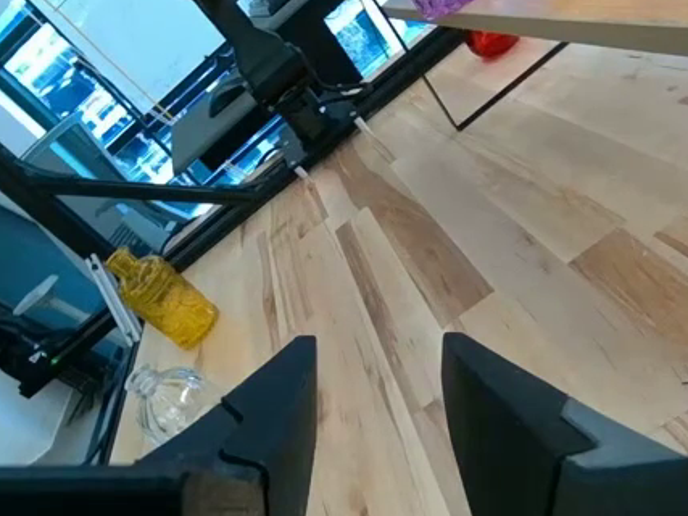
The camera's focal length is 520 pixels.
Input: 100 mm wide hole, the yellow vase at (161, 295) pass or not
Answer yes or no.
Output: yes
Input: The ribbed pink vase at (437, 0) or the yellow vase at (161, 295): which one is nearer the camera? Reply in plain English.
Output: Of the two, the ribbed pink vase at (437, 0) and the yellow vase at (161, 295), the one nearest the camera is the ribbed pink vase.
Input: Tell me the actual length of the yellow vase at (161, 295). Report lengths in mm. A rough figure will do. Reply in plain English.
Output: From one end to the other, the yellow vase at (161, 295) is roughly 134 mm.
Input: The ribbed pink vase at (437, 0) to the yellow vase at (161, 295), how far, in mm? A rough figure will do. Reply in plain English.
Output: The distance separating the ribbed pink vase at (437, 0) and the yellow vase at (161, 295) is roughly 398 mm.
